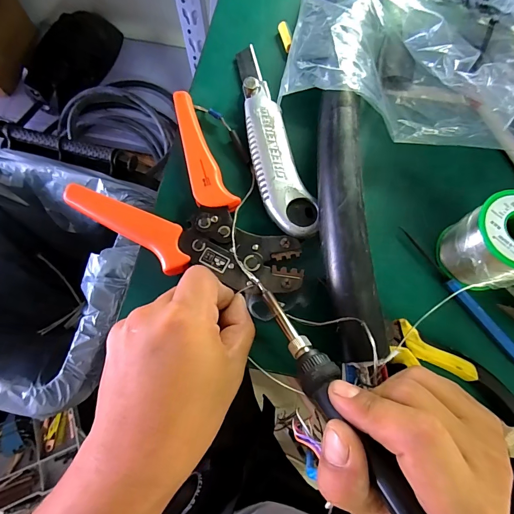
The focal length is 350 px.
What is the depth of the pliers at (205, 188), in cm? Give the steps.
Edge pixels: (173, 101), (301, 250)
Real size across the view ≈ 14.7 cm
Size in pixels = √((301 - 173)² + (250 - 101)²) = 196 px
Depth = focal length · real size / size in pixels = 350 · 14.7 / 196 = 26.2 cm
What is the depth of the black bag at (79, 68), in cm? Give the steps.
Edge pixels: (102, 16), (39, 100)
Real size across the view ≈ 33.2 cm
Size in pixels = √((102 - 39)² + (100 - 16)²) = 105 px
Depth = focal length · real size / size in pixels = 350 · 33.2 / 105 = 110.7 cm
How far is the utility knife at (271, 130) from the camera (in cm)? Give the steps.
Edge pixels: (236, 54), (307, 237)
Real size across the view ≈ 16.2 cm
Size in pixels = √((307 - 236)² + (237 - 54)²) = 196 px
Depth = focal length · real size / size in pixels = 350 · 16.2 / 196 = 28.9 cm
